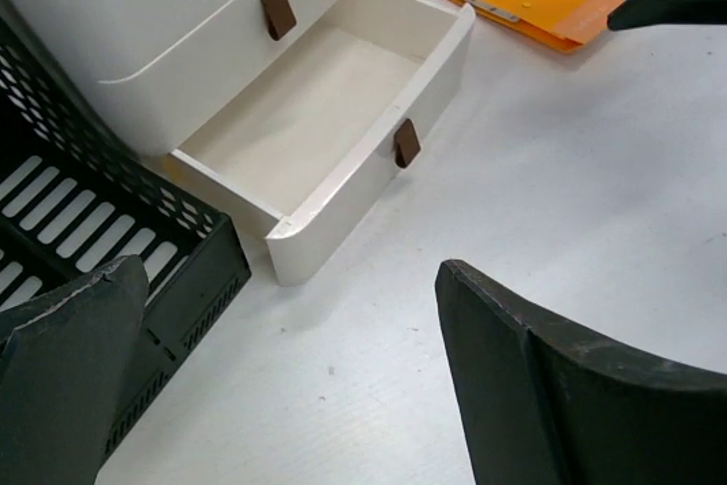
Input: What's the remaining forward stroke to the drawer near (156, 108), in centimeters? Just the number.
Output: 19.1
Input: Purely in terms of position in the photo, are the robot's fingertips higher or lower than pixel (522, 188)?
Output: lower
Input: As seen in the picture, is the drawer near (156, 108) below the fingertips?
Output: no
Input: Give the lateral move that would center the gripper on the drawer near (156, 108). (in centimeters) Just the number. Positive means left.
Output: 9.5
